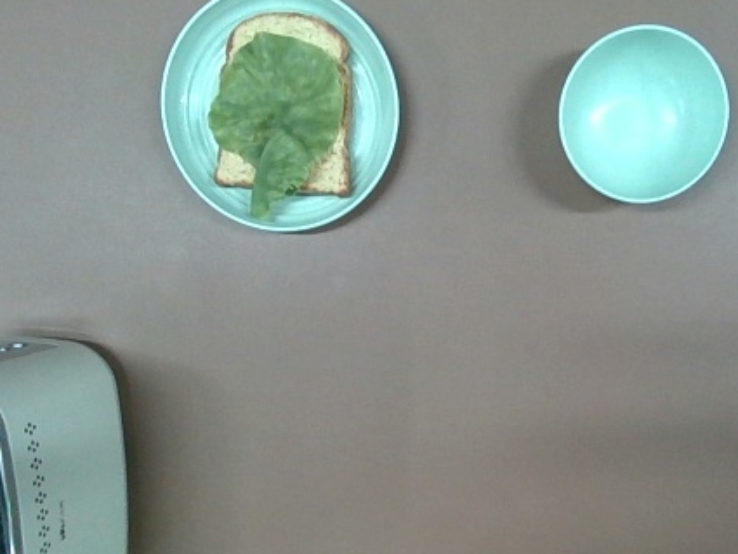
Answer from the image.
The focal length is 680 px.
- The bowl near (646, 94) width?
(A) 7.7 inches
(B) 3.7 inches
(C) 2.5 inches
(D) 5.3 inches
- (D) 5.3 inches
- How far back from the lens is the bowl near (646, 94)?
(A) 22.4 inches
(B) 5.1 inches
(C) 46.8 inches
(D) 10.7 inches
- (A) 22.4 inches
